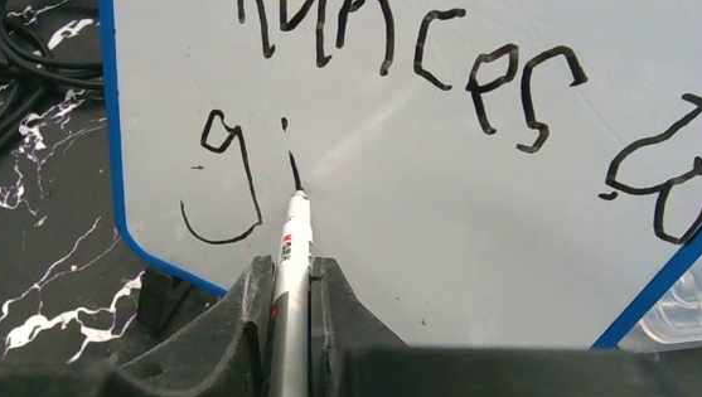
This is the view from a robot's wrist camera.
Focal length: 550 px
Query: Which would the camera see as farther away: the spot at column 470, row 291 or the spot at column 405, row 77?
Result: the spot at column 470, row 291
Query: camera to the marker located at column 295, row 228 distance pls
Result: ~0.162 m
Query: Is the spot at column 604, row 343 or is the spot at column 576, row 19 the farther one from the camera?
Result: the spot at column 604, row 343
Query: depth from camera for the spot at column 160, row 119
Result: ~0.206 m
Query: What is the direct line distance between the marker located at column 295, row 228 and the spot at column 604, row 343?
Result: ~0.116 m
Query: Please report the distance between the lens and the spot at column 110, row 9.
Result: ~0.186 m
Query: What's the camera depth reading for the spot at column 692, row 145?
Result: ~0.144 m
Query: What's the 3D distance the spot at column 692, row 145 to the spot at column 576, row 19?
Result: ~0.044 m
